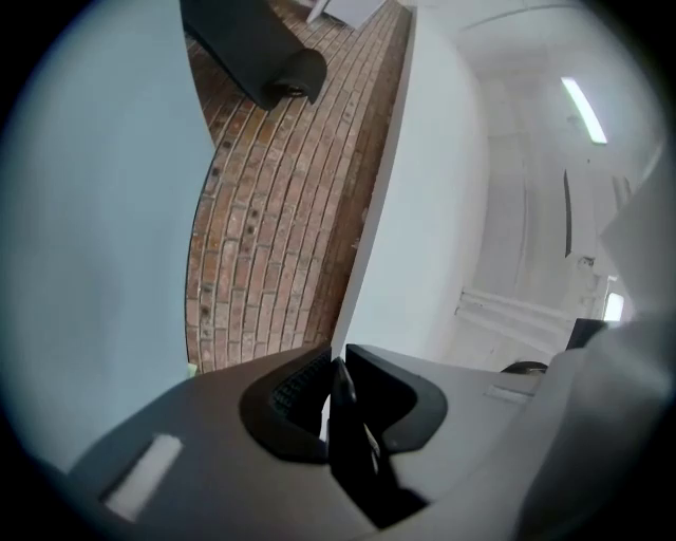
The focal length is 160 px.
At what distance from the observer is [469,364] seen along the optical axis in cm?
131.6

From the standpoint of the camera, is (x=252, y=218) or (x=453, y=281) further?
(x=453, y=281)

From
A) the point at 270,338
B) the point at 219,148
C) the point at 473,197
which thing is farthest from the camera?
the point at 473,197

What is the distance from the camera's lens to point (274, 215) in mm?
574

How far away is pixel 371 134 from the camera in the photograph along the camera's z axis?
69.0cm

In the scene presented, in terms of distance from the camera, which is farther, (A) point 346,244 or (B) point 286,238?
(A) point 346,244

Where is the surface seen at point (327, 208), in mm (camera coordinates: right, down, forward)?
(-43, -264, 678)

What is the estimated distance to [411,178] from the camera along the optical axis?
69.6cm

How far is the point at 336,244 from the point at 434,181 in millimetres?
714

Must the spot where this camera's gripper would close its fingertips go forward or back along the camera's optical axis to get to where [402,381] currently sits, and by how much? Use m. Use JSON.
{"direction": "back", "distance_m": 0.050}

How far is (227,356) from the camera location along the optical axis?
581 mm

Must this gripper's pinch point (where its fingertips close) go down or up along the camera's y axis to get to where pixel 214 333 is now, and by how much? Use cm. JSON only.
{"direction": "down", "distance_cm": 21.5}

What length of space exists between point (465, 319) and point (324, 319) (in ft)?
5.495

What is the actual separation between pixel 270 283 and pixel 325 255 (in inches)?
10.64

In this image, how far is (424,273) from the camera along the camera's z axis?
2.980 ft

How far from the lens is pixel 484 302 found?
1.193 metres

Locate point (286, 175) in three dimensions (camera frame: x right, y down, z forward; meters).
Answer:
(-0.200, -0.364, 0.561)

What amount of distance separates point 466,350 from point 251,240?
2.205 meters

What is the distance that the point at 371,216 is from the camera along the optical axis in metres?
0.706

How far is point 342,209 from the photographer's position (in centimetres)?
71.5

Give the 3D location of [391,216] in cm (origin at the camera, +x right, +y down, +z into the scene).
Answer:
(24.0, -23.7, 68.0)

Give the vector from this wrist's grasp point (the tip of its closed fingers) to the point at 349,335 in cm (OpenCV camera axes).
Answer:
(4.4, 25.7, 59.7)

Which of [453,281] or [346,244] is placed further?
[453,281]

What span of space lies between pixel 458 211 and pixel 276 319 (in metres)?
1.433

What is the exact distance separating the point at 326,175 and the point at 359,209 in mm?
226

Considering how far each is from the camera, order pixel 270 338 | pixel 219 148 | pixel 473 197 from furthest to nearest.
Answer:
pixel 473 197 > pixel 270 338 > pixel 219 148

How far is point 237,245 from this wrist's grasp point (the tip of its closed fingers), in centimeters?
58.3
